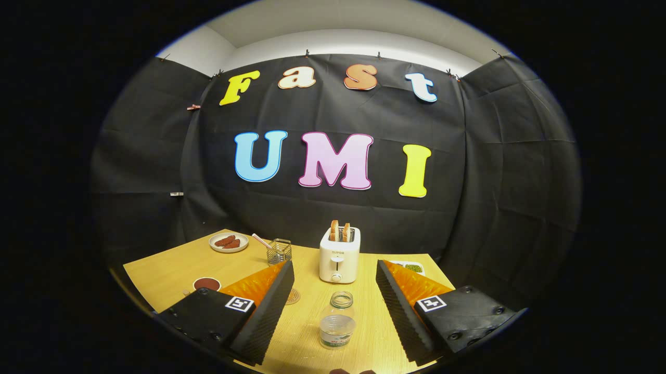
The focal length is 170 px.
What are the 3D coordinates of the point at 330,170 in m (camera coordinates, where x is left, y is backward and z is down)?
(0.031, -0.801, -0.131)

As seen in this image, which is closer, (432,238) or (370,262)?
(370,262)

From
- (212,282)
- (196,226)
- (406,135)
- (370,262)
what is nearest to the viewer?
(212,282)

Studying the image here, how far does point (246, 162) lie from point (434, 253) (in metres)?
1.21

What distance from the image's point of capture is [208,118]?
0.84m

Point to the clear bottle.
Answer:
(336, 322)

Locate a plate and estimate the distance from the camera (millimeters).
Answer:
(229, 243), 641 millimeters

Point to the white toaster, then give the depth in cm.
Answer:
[340, 259], 45.0 cm

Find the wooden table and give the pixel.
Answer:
[171,270]

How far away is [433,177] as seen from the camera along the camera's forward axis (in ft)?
2.55

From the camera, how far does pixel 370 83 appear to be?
0.77 m

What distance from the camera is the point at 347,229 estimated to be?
557 mm

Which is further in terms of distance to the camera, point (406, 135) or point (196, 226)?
point (196, 226)

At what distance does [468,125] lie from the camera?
0.72m

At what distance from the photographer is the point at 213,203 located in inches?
35.89

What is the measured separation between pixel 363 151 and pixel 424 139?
0.35m

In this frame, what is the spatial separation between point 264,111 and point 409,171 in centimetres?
88.0

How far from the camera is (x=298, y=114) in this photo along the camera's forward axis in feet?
2.62

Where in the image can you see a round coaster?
[292,296]

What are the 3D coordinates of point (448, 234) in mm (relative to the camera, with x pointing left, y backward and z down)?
(-627, -792, 259)

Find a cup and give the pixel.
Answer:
[206,283]

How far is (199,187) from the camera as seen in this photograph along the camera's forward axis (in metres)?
0.90

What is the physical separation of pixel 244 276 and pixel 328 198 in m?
0.54
